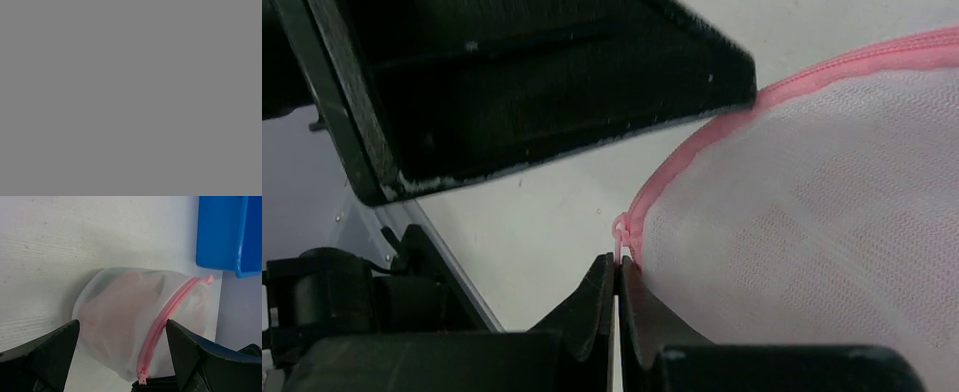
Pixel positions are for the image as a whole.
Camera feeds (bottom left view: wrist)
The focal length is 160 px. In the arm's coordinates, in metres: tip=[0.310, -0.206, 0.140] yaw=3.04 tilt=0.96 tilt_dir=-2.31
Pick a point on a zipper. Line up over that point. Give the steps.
Zipper: at (163, 318)
Where the gripper would land: (72, 302)
Gap right in the picture ≈ 0.027 m
Gap up in the picture ≈ 0.003 m
Picture right, in the arm's axes = (cos(yaw), sin(yaw)) = (cos(3.04), sin(3.04)) = (-0.995, 0.101)
Picture up, in the arm's axes = (-sin(yaw), cos(yaw)) = (-0.101, -0.995)
Move = gap right × picture right + gap up × picture up = 0.027 × (-0.995, 0.101) + 0.003 × (-0.101, -0.995) = (-0.027, 0.000) m
Goal = tip + move = (0.310, -0.206) + (-0.027, 0.000) = (0.283, -0.206) m
Distance to move = √((-0.027)² + 0.000²) = 0.027 m
Lined up already (within 0.02 m)? 0.027 ≥ 0.02, so no
